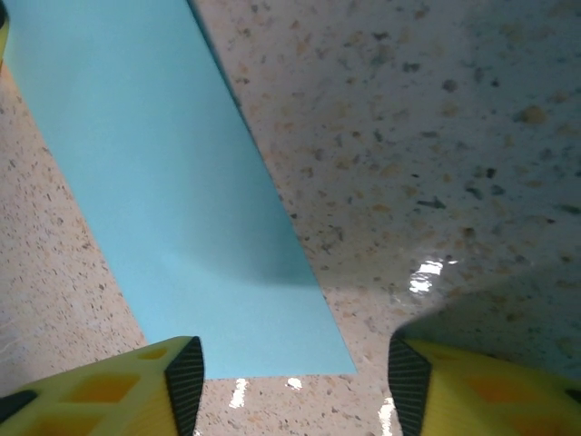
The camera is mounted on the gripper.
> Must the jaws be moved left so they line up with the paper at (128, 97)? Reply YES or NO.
YES
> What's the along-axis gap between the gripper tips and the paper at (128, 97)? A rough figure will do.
Ignoring sideways offset, the paper at (128, 97) is ahead of the fingertips along the gripper's pointing direction by 5 centimetres.
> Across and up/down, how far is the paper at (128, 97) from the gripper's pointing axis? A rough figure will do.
In the end effector's frame, pointing the fingers straight at the paper at (128, 97) calls for a shift of 5 centimetres left and 6 centimetres up.
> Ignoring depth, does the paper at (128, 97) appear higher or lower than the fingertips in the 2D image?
In the 2D image, the paper at (128, 97) appears higher than the fingertips.
